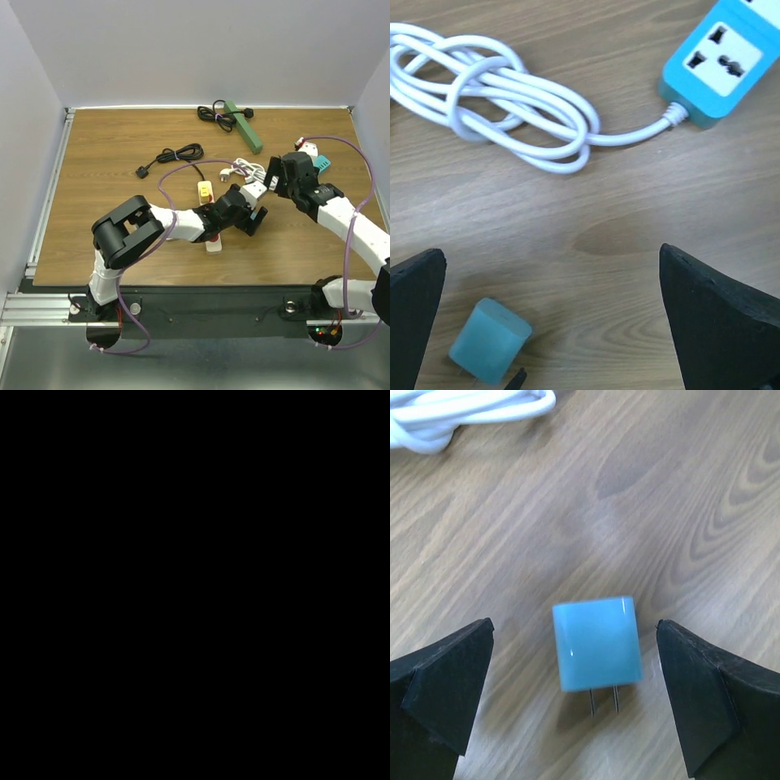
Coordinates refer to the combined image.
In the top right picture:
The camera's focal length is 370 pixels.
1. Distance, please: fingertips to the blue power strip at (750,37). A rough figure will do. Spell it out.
Eighteen centimetres.
